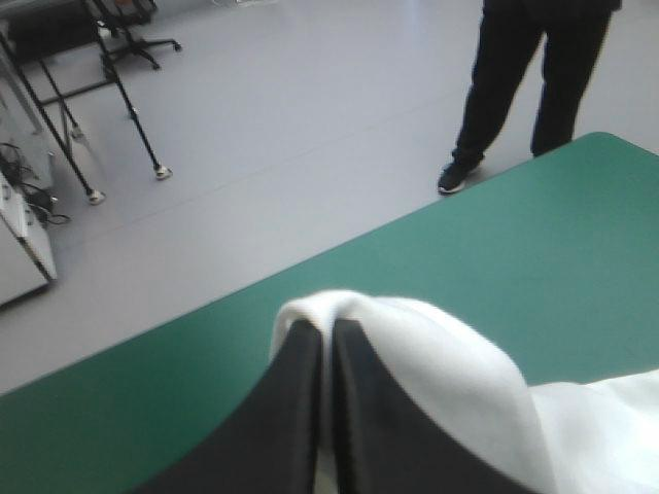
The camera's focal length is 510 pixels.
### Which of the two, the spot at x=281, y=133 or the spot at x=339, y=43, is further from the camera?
spot at x=339, y=43

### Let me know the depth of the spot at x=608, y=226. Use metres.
0.78

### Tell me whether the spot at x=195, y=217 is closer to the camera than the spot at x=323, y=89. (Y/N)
Y.

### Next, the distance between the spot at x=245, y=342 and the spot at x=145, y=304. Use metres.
1.50

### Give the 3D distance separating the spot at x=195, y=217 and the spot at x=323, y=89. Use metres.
1.34

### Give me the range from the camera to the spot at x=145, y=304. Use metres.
2.09

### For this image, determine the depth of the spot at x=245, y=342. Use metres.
0.74

